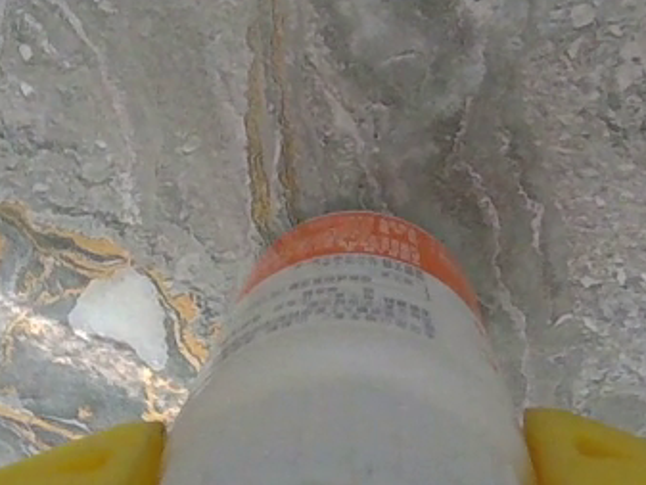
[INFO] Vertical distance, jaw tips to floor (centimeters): 5
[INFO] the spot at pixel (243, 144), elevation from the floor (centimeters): 0
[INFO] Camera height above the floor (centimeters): 13
